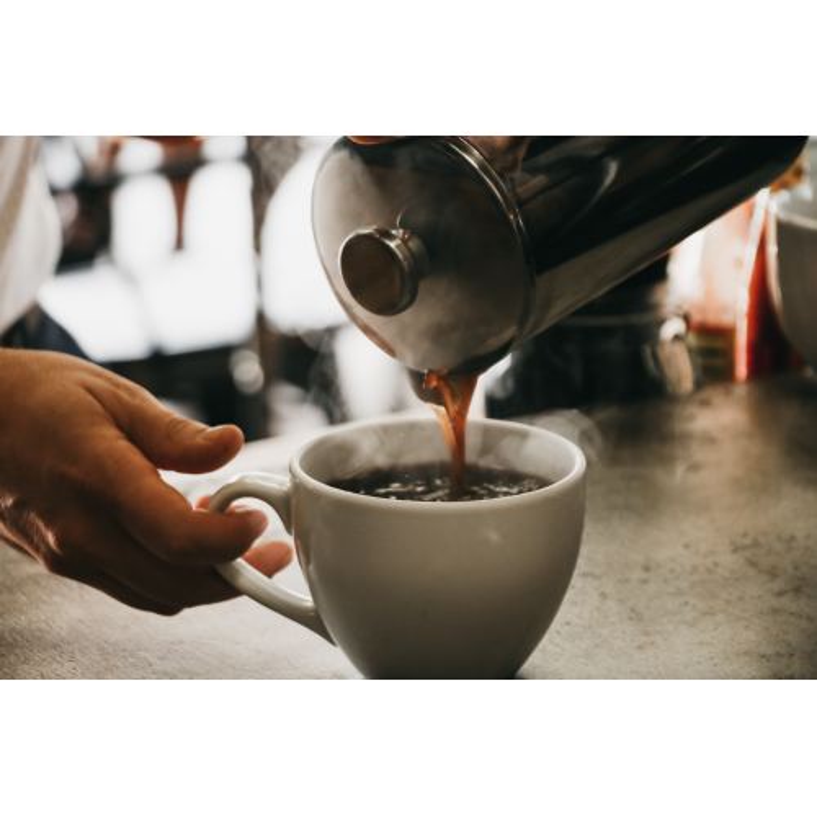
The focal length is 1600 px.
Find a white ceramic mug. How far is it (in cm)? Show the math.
Pixel: (424, 549)
Edge pixels: (221, 566), (577, 553)
Span in the image = √((577 - 221)² + (566 - 553)²) = 356 px
True span ≈ 13.1 cm
Depth = focal length × true span / span in the image = 1600 × 13.1 / 356 = 58.9 cm
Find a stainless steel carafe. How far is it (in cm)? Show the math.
Pixel: (513, 229)
Edge pixels: (327, 273), (798, 151)
Span in the image = √((798 - 327)² + (273 - 151)²) = 487 px
True span ≈ 17.1 cm
Depth = focal length × true span / span in the image = 1600 × 17.1 / 487 = 56.2 cm
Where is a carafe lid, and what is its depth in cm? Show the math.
Pixel: (424, 250)
Edge pixels: (347, 139), (497, 358)
Span in the image = √((497 - 347)² + (358 - 139)²) = 265 px
True span ≈ 9.2 cm
Depth = focal length × true span / span in the image = 1600 × 9.2 / 265 = 55.5 cm
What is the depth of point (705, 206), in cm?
59.4
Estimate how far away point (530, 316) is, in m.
0.560
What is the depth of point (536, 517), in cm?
57.6
